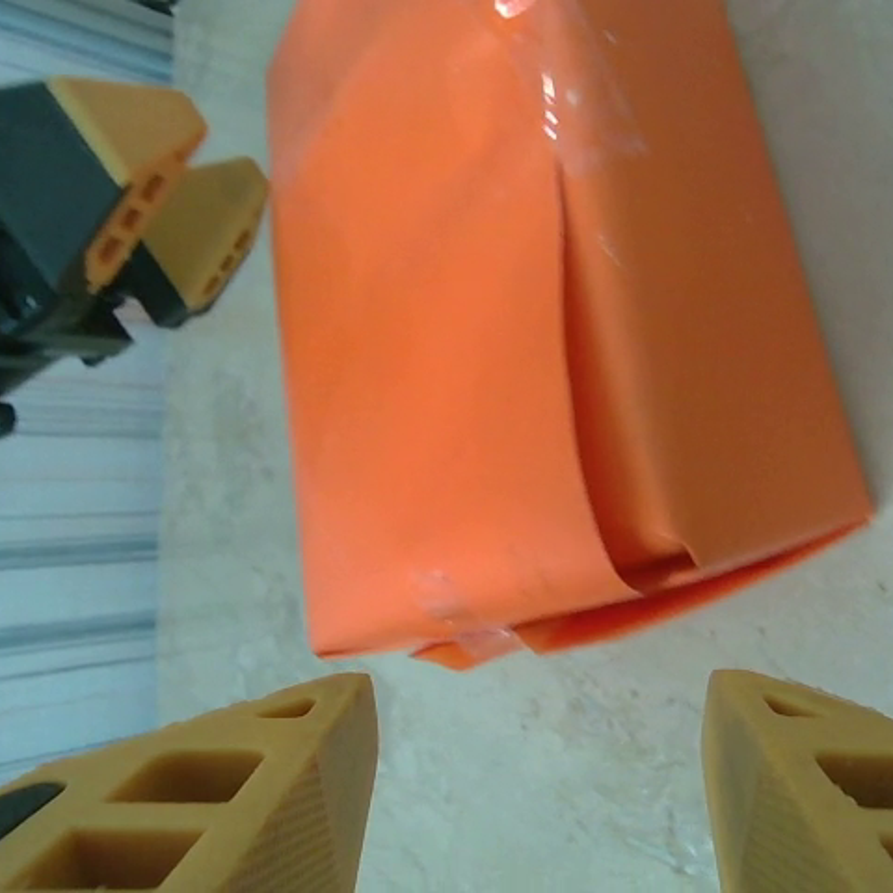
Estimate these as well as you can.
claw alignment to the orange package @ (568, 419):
0.4 centimetres right, 1.8 centimetres up.
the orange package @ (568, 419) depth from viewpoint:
12.8 centimetres.
